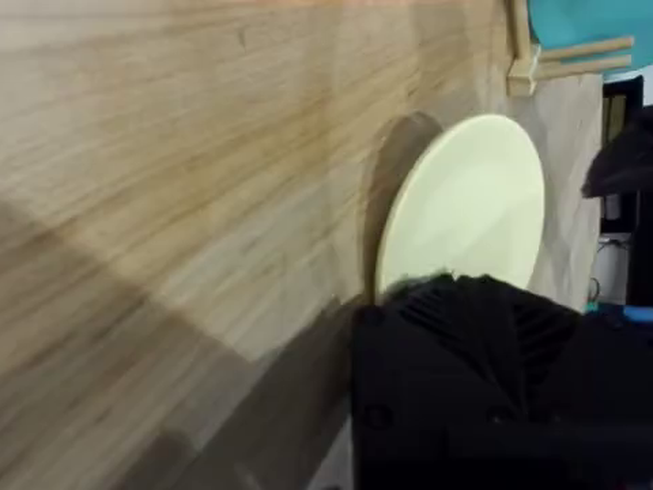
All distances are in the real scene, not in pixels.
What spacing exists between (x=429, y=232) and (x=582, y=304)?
75.0cm

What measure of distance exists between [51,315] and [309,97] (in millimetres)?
90

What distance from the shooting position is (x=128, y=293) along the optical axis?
96 millimetres

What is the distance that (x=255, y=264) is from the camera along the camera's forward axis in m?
0.127

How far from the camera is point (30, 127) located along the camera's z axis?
8.0 centimetres

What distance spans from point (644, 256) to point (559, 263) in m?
1.987

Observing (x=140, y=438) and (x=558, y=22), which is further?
(x=558, y=22)

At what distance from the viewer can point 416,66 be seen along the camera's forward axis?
20.5 cm

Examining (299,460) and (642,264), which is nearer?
(299,460)

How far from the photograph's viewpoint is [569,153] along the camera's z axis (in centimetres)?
60.8

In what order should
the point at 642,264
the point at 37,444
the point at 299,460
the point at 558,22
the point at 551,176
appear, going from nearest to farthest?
the point at 37,444 < the point at 299,460 < the point at 558,22 < the point at 551,176 < the point at 642,264

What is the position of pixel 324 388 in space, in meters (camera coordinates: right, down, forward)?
(-0.001, 0.046, 0.158)

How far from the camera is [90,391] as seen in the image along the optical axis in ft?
0.298

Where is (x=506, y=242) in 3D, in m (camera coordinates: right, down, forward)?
(0.081, -0.001, 0.219)

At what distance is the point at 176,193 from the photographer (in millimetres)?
105

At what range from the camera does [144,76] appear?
9.7 centimetres

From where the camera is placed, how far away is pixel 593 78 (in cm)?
78.3

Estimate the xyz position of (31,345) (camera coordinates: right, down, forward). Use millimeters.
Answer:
(-48, 16, 82)

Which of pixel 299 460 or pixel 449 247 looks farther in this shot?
pixel 449 247

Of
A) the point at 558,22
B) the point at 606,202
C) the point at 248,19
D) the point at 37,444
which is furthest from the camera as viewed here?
the point at 606,202

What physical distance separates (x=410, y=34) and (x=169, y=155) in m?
0.134

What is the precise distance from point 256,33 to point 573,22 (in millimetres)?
300
